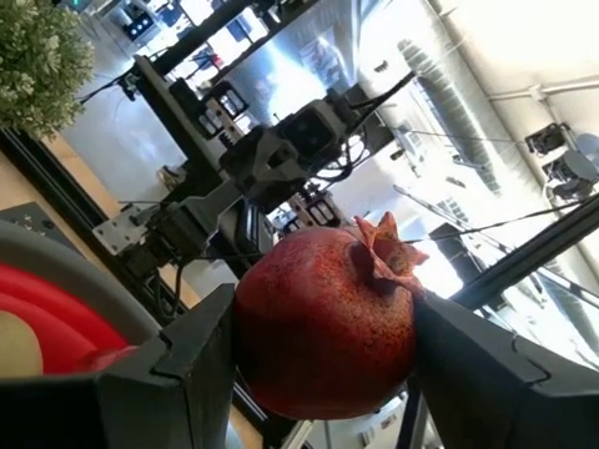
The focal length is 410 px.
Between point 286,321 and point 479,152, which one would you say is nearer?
point 286,321

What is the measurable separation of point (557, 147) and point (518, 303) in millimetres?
2192

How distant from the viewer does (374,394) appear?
0.285ft

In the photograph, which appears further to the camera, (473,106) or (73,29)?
(473,106)

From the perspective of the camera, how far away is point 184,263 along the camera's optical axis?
626 mm

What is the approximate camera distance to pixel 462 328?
0.08 metres

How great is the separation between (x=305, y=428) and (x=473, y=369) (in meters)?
0.65

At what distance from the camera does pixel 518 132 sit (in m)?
4.02

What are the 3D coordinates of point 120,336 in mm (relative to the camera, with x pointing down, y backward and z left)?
(58, -206, 94)

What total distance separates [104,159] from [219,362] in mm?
3058

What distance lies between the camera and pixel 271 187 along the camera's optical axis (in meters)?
0.37

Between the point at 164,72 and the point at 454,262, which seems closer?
the point at 164,72

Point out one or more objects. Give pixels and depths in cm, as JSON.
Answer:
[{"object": "pomegranate", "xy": [328, 317], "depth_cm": 8.5}]

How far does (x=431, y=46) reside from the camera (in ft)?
13.19

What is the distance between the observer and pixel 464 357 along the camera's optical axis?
7.5cm

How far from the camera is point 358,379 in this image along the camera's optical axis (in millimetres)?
85

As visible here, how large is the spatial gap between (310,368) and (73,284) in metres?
0.15

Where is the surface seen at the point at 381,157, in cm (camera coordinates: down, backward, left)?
(-82.1, -502.4, -100.0)
